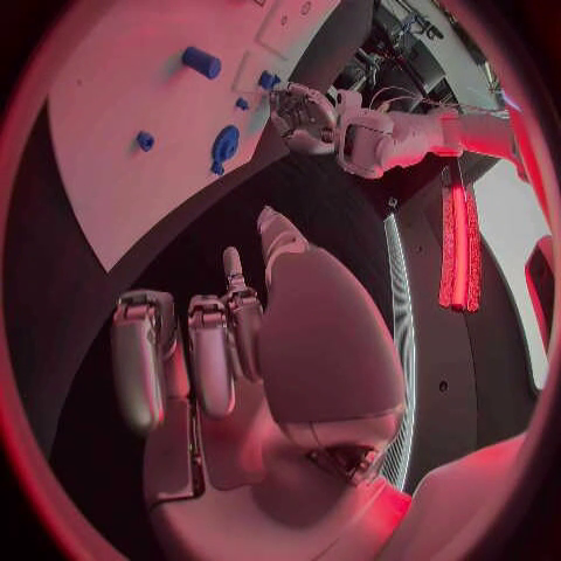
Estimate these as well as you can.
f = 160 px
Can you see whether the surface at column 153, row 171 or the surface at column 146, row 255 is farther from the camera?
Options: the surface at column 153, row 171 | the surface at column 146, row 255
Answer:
the surface at column 146, row 255
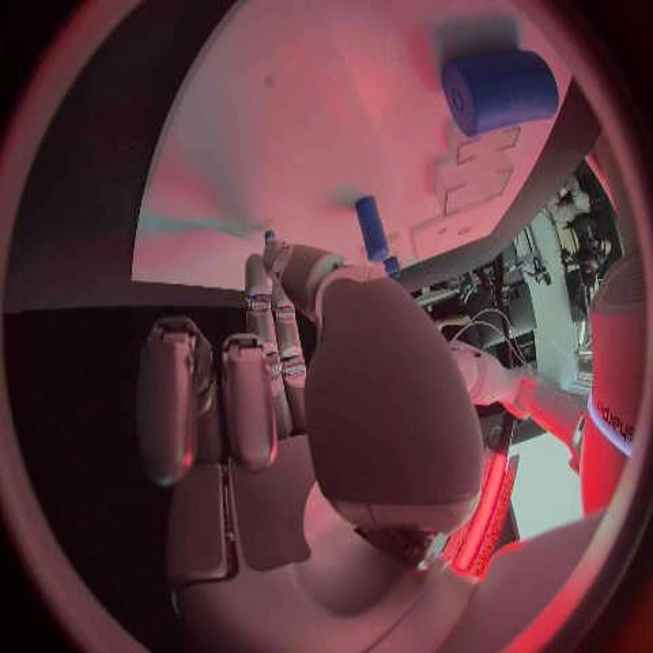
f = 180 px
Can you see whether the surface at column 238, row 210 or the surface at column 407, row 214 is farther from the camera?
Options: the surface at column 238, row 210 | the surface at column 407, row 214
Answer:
the surface at column 407, row 214
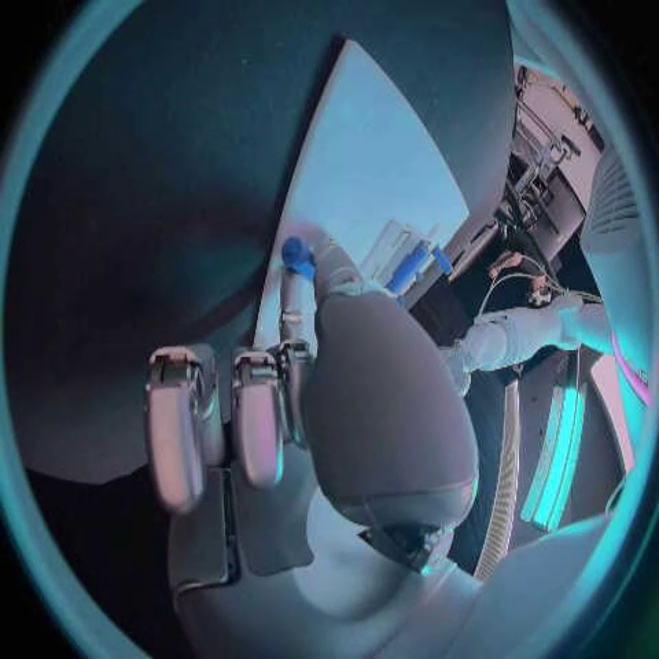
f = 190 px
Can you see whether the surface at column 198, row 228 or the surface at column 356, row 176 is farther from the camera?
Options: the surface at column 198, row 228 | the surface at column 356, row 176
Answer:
the surface at column 356, row 176
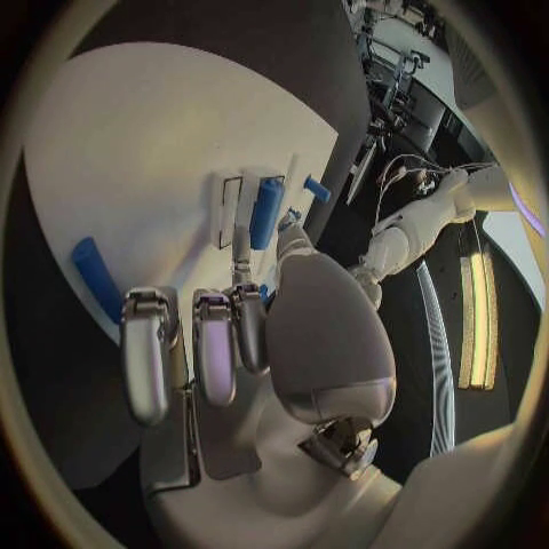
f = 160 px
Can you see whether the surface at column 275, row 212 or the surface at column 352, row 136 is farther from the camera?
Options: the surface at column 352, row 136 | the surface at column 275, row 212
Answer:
the surface at column 352, row 136
